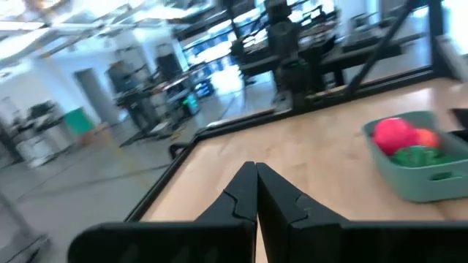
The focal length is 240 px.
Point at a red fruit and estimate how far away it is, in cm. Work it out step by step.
Position in the image: (395, 134)
Edge pixels: (375, 142), (413, 126)
Span in the image = √((413 - 375)² + (142 - 126)²) = 41 px
Physical span ≈ 5.6 cm
Depth = focal length × physical span / span in the image = 240 × 5.6 / 41 = 32.8 cm
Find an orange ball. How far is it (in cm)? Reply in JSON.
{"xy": [428, 138], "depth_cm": 33.0}
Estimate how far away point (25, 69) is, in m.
4.79
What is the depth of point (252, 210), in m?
0.06
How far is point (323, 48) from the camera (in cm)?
110.5
